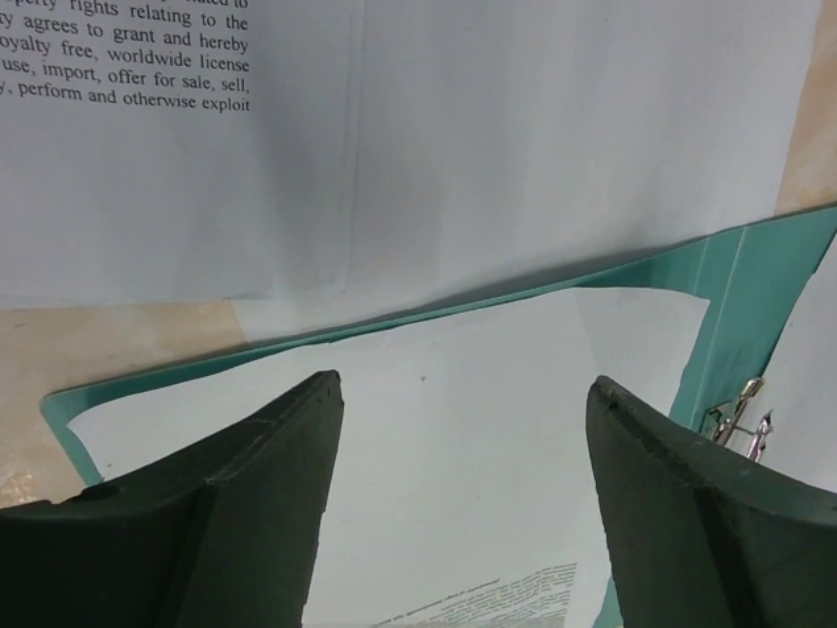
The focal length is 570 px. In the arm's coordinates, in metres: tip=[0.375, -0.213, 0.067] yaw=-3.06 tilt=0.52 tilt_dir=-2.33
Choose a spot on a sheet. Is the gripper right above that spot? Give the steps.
Sheet: pixel (463, 533)
Where the gripper would land: (401, 306)
Gap right in the image: about 0.026 m
Gap up in the image: about -0.132 m
Image right, in the arm's axes = (cos(yaw), sin(yaw)) = (cos(-3.06), sin(-3.06)) = (-0.997, -0.082)
Image up, in the arm's axes = (-sin(yaw), cos(yaw)) = (0.082, -0.997)
Move = gap right * image right + gap up * image up = 0.026 * (-0.997, -0.082) + (-0.132) * (0.082, -0.997) = (-0.037, 0.129) m
Goal = tip + move = (0.375, -0.213) + (-0.037, 0.129) = (0.338, -0.084) m
Length of the move = sqrt((-0.037)^2 + 0.129^2) = 0.134 m
Lined up (within 0.02 m)? 0.134 >= 0.02, so no
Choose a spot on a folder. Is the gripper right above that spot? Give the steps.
Folder: pixel (746, 267)
Where the gripper would land: (401, 306)
Gap right in the image: about 0.154 m
Gap up in the image: about -0.013 m, ignoring height (the point only appears above the landing spot because of the viewpoint)
Image right, in the arm's axes = (cos(yaw), sin(yaw)) = (cos(-3.06), sin(-3.06)) = (-0.997, -0.082)
Image up, in the arm's axes = (-sin(yaw), cos(yaw)) = (0.082, -0.997)
Move = gap right * image right + gap up * image up = 0.154 * (-0.997, -0.082) + (-0.013) * (0.082, -0.997) = (-0.155, 0.000) m
Goal = tip + move = (0.375, -0.213) + (-0.155, 0.000) = (0.220, -0.213) m
Length of the move = sqrt((-0.155)^2 + 0.000^2) = 0.155 m
Lined up (within 0.02 m)? 0.155 >= 0.02, so no
